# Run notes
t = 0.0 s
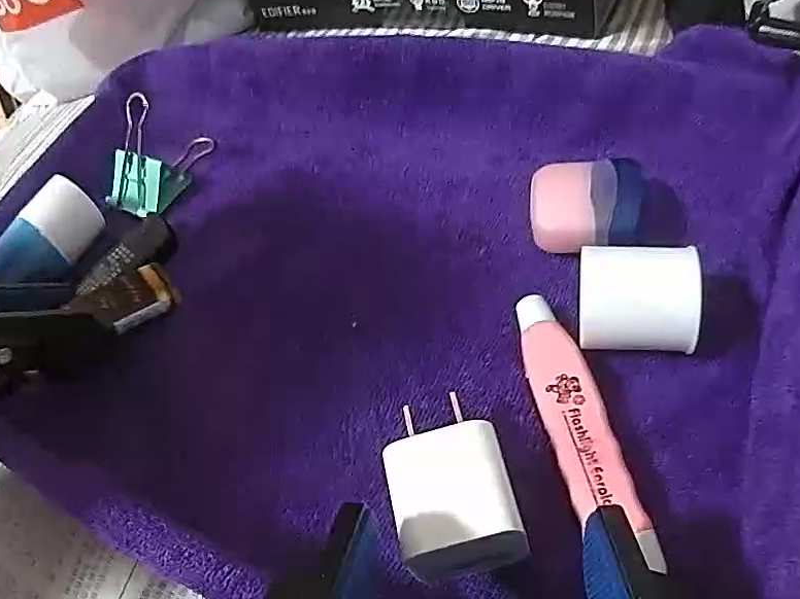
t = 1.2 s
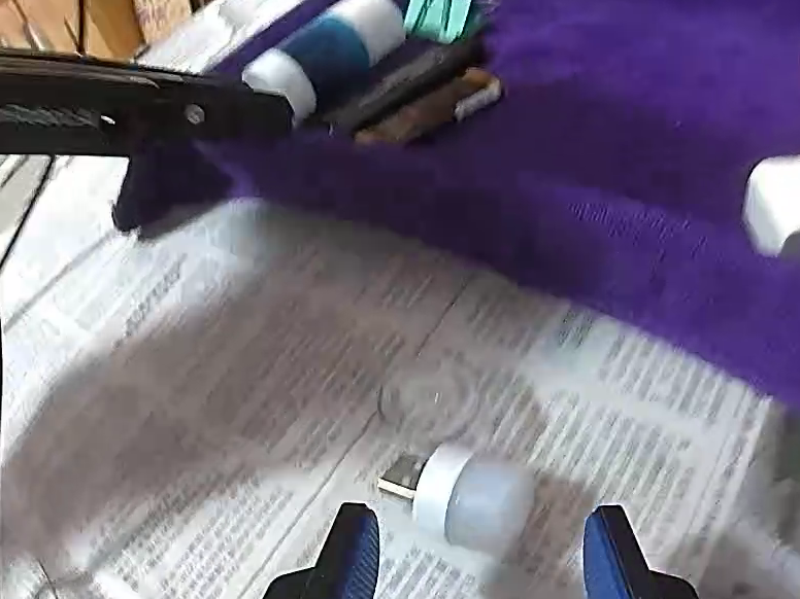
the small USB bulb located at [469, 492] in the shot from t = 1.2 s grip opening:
0.8 in
